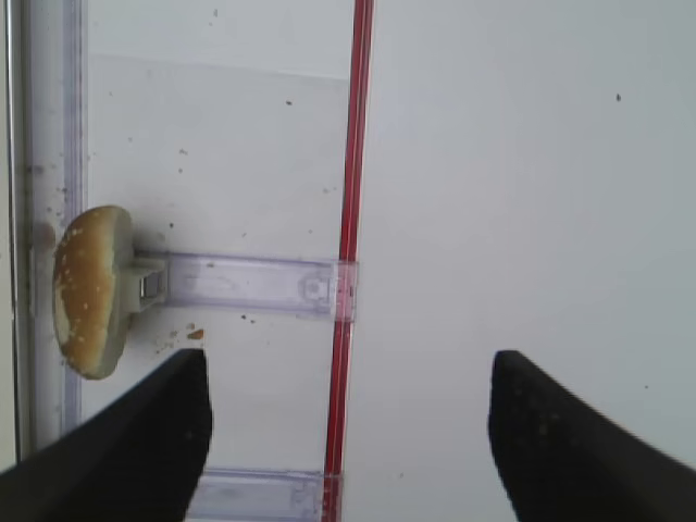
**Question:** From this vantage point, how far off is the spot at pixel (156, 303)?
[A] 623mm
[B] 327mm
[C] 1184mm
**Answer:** [B] 327mm

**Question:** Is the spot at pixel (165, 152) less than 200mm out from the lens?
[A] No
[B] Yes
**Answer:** [A] No

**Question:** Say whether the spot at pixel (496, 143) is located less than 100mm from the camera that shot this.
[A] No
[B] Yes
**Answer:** [A] No

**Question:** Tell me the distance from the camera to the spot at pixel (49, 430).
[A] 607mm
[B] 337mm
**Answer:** [B] 337mm

